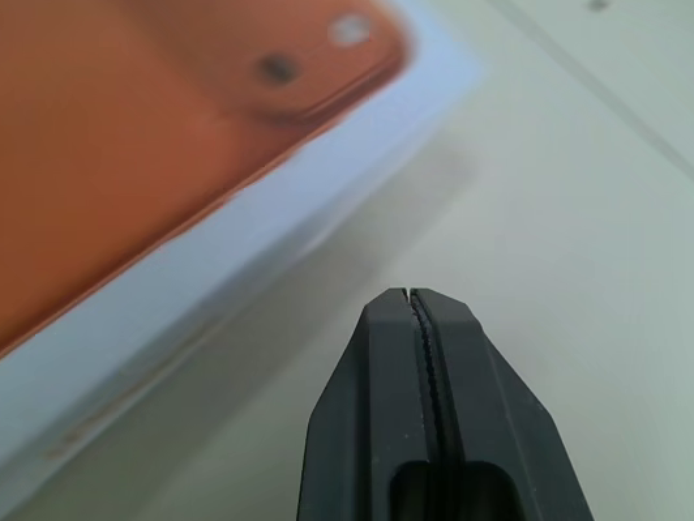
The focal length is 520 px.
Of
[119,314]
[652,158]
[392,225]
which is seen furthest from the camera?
[652,158]

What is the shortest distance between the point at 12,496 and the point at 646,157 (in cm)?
21.5

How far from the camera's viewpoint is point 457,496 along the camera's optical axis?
5.9 centimetres

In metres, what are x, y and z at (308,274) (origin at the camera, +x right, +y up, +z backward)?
(-0.008, -0.003, -0.110)

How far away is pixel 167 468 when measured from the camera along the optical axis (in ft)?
0.29

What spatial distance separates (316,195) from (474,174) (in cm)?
5.3

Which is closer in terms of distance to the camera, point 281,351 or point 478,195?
point 281,351

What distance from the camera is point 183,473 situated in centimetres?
8.8

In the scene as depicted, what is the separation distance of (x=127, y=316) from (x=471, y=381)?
57 mm

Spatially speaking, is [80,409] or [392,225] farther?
[392,225]

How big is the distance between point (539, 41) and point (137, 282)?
181 millimetres

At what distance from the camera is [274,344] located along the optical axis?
102 mm

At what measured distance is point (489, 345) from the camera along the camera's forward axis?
7.4cm

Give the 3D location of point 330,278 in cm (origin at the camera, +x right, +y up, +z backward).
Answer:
(-0.4, -0.4, -11.3)

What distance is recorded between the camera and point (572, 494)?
5.7cm

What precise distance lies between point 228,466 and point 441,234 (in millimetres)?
77

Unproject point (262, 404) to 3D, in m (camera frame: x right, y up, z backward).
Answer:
(-0.016, -0.027, -0.096)

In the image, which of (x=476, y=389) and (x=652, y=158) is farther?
(x=652, y=158)

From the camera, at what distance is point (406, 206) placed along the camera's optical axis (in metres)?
0.13

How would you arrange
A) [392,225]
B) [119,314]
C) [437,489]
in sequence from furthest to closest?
[392,225], [119,314], [437,489]

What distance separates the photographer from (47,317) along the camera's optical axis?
0.08 m

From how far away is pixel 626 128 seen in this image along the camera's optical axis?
0.20 metres
